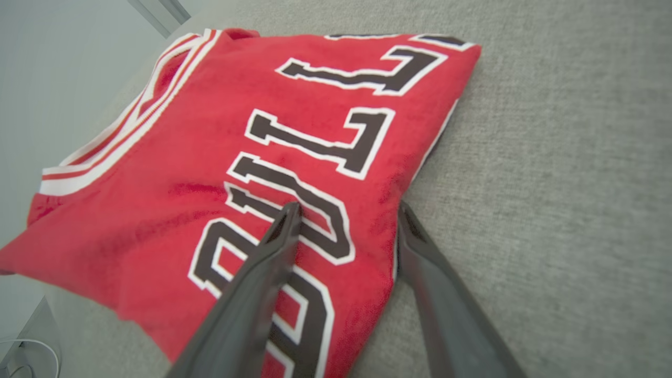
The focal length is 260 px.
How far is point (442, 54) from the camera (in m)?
0.10
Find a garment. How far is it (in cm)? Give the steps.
Position in the image: (210, 157)
Edge pixels: (165, 353), (283, 37)
Span in pixels = √((283 - 165)² + (353 - 37)²) = 337 px
True span ≈ 15.1 cm
Depth = focal length · true span / span in pixels = 260 · 15.1 / 337 = 11.6 cm
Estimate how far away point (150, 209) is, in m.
0.12
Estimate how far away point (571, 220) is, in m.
0.07
